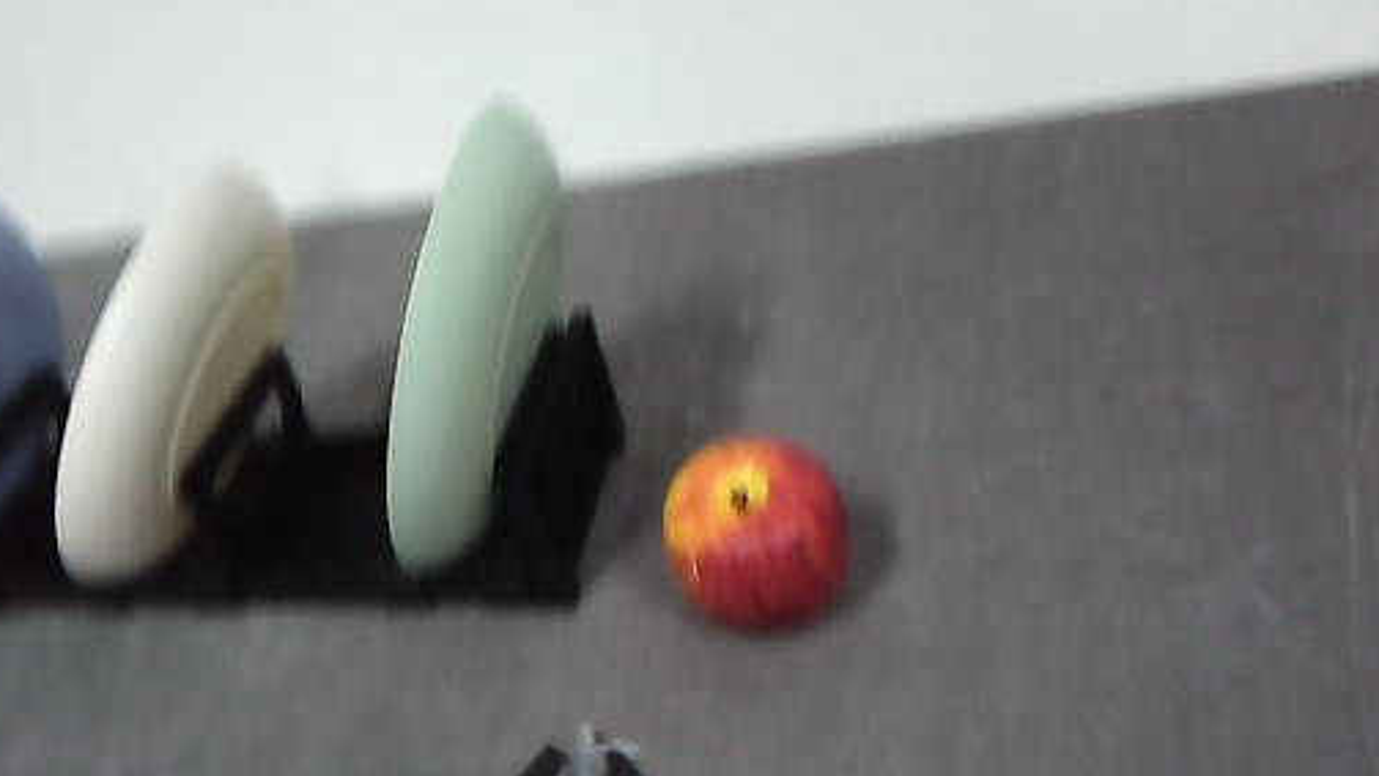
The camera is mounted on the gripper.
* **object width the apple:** 68mm
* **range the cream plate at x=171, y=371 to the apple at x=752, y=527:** 233mm
